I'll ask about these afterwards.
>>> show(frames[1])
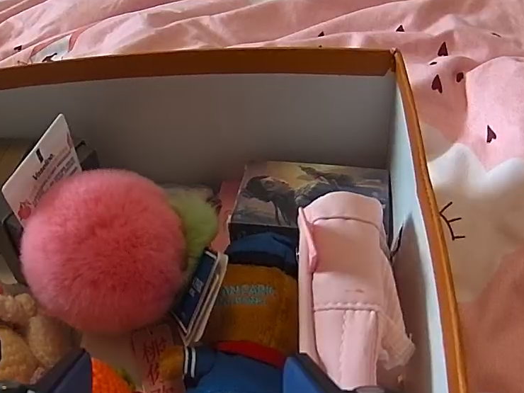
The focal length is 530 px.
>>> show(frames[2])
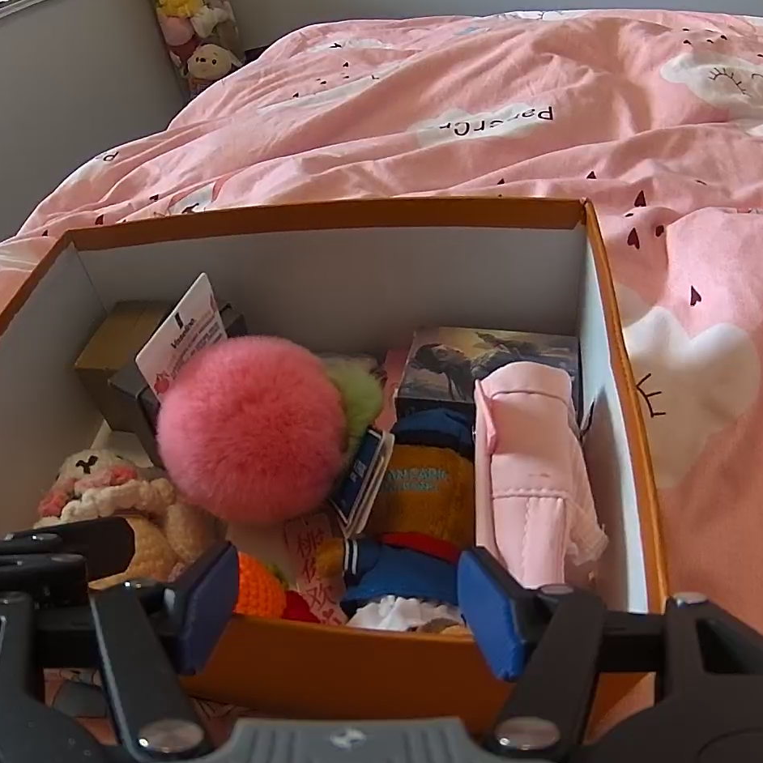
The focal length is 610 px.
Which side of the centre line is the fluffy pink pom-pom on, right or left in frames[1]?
left
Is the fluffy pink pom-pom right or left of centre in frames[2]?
left
